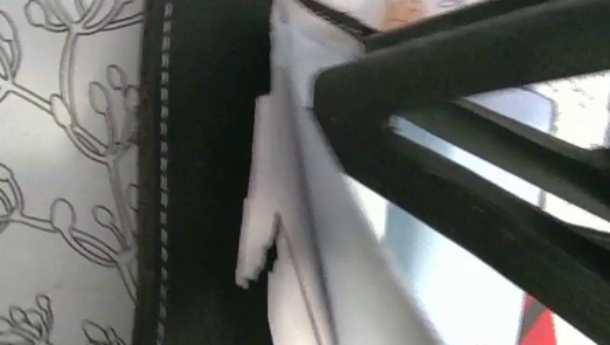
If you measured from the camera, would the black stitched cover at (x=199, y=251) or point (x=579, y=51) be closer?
Point (x=579, y=51) is closer to the camera.
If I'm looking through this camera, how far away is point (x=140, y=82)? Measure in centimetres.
It's about 10.8 cm away.
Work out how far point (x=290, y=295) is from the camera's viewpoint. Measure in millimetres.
Point (x=290, y=295) sits about 116 mm away.
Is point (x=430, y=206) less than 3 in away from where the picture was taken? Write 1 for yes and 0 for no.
0
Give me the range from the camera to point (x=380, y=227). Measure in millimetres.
Looks like 146 mm.
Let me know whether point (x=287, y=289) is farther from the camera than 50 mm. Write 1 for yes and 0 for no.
1
